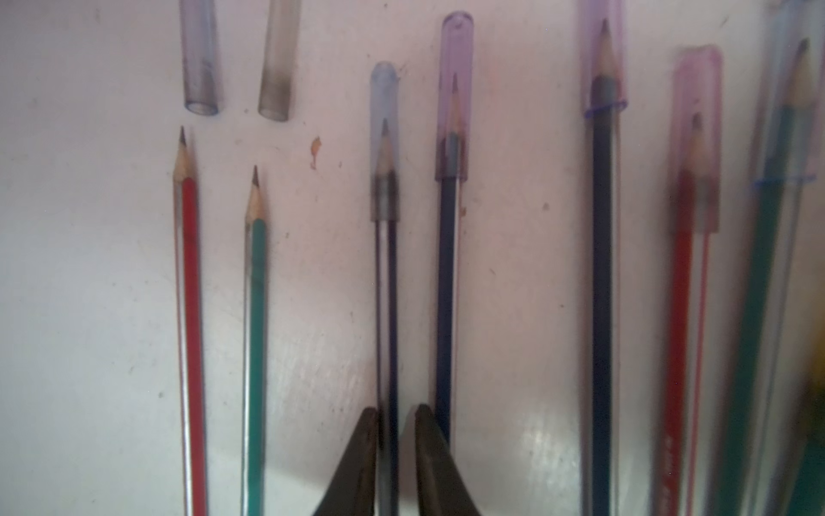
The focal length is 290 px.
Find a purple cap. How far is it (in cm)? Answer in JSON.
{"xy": [456, 29], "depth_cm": 9.1}
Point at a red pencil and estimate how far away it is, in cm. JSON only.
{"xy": [193, 422], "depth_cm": 11.4}
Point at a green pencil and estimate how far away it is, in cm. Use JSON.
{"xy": [256, 226], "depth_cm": 10.6}
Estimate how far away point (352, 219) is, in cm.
10.3
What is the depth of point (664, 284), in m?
0.087
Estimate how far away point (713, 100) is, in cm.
8.3
